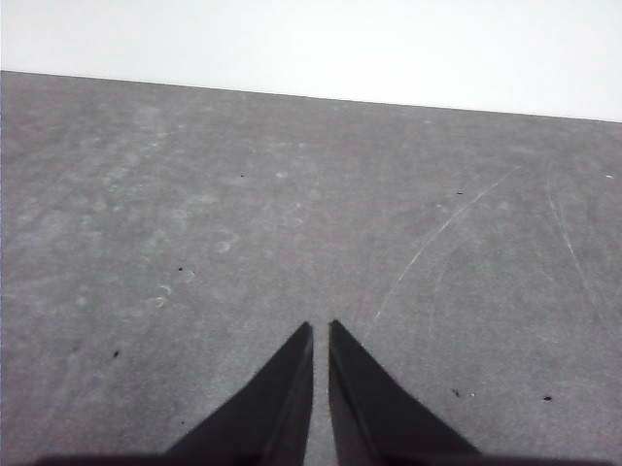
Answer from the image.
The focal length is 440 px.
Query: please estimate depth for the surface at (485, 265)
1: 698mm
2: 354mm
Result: 2: 354mm
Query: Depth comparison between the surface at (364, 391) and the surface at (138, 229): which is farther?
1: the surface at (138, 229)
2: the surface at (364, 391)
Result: 1: the surface at (138, 229)
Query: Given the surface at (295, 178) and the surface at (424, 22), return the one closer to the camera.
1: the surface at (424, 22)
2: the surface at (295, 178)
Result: 2: the surface at (295, 178)
